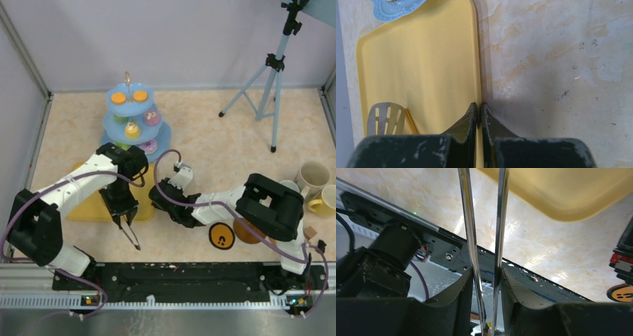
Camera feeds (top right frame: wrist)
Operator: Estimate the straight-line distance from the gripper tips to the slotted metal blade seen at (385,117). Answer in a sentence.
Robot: From the fingertips, the distance to the slotted metal blade seen at (385,117) comes to 150 mm.
